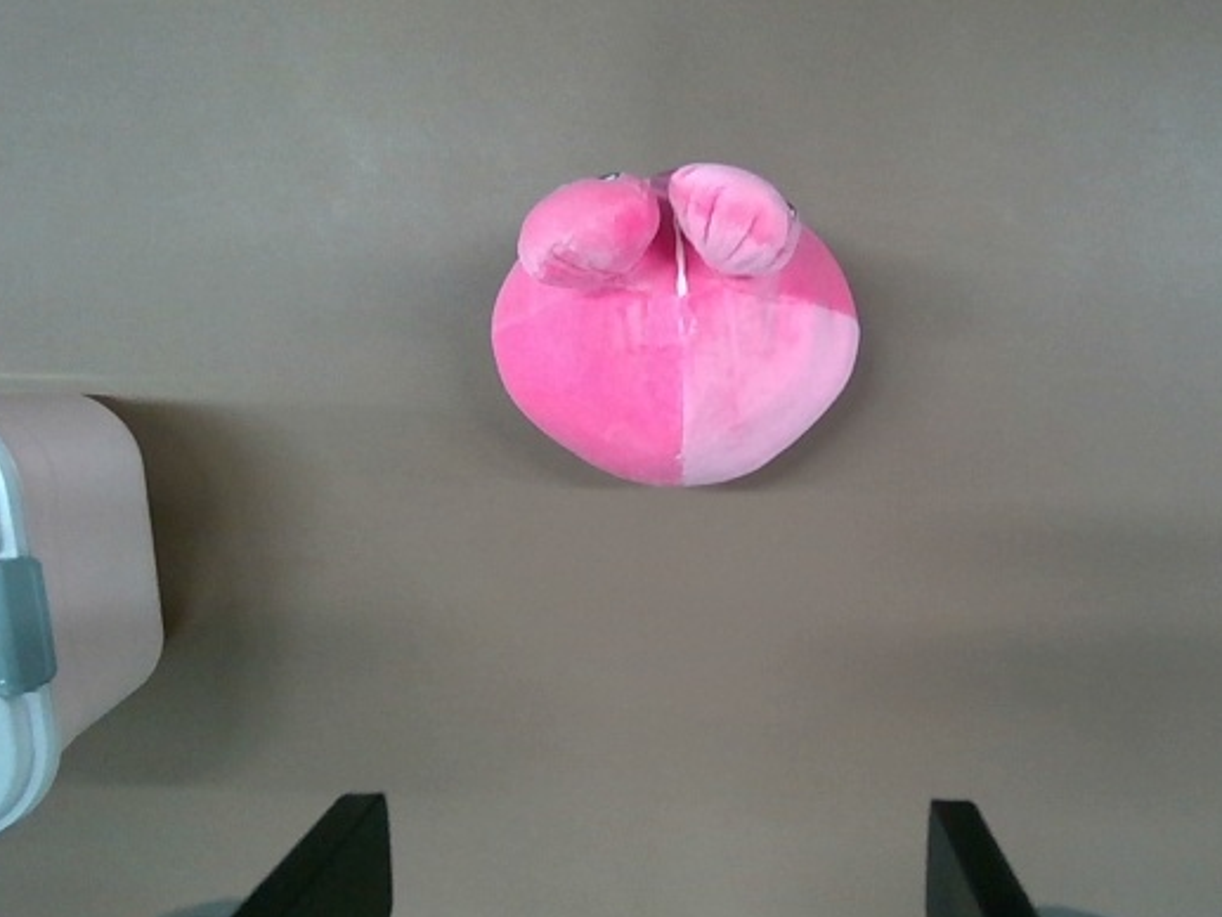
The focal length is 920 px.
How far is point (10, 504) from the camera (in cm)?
42.4
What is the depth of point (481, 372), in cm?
54.9
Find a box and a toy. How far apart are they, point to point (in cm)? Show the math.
Box: pixel (74, 561), depth: about 47.2 cm
Toy: pixel (679, 355), depth: about 40.7 cm
Difference across the image: about 33.3 cm
Depth difference = 47.2 - 40.7 = 6.5 cm
Straight-line distance = sqrt(difference across the image^2 + depth difference^2) = sqrt(33.3^2 + 6.5^2) = 33.9 cm
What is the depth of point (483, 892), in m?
0.623
